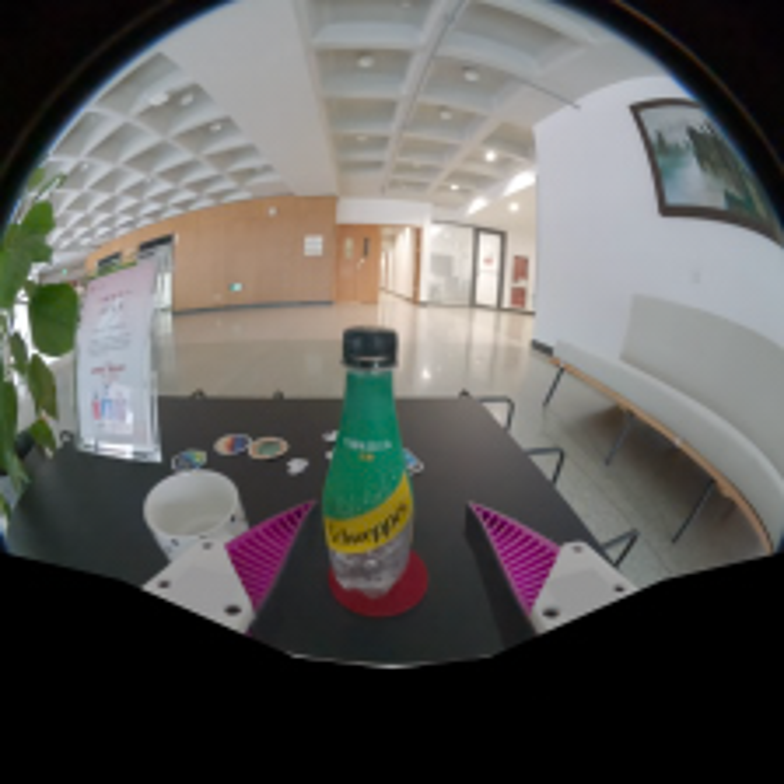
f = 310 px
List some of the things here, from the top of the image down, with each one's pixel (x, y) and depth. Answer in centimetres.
- wooden door: [358, 246], 659.2 cm
- round colorful sticker: [232, 442], 43.1 cm
- round colorful sticker: [267, 446], 43.3 cm
- round colorful sticker: [187, 460], 36.8 cm
- green plastic bottle: [365, 495], 16.5 cm
- white cup: [187, 509], 21.7 cm
- red round coaster: [411, 586], 22.3 cm

